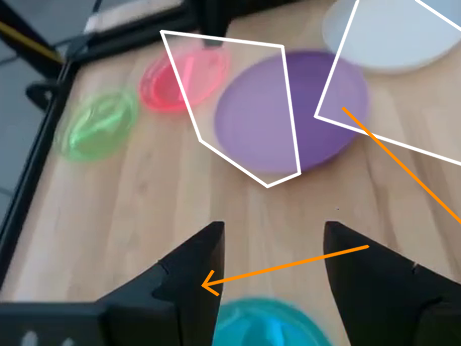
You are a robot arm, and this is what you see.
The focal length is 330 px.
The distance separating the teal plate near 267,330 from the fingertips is 23.9 cm.
